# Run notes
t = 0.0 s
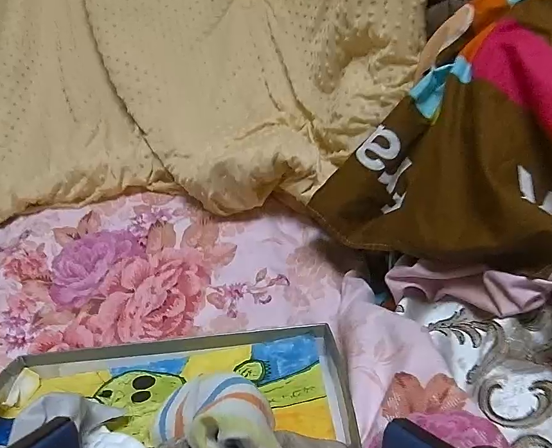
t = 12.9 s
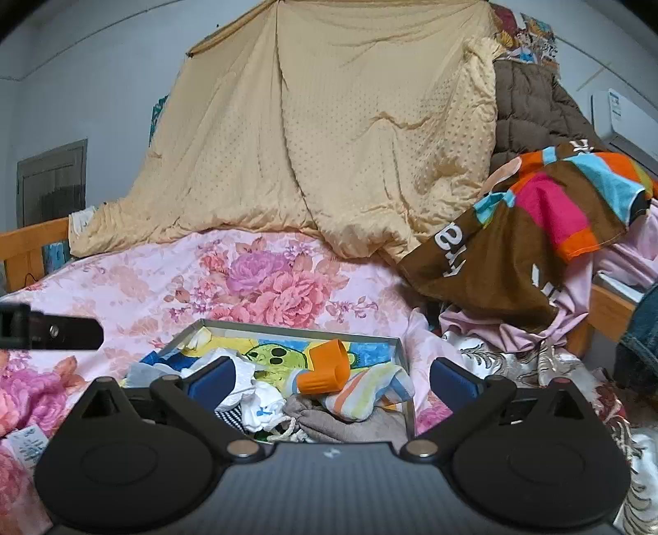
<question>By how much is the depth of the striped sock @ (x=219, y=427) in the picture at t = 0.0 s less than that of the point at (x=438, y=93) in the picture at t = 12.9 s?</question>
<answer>502 mm</answer>
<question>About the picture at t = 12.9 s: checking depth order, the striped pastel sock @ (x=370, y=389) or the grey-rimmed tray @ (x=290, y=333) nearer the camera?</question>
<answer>the striped pastel sock</answer>
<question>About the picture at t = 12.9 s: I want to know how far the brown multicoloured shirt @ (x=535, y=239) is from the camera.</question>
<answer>393 mm</answer>
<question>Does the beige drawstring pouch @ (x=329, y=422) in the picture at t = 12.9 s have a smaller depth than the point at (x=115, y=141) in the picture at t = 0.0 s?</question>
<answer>yes</answer>
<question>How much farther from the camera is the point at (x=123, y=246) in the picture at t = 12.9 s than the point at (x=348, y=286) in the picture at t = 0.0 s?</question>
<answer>95 mm</answer>
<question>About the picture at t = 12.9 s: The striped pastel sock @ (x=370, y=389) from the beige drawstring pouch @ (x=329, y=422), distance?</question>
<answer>52 mm</answer>
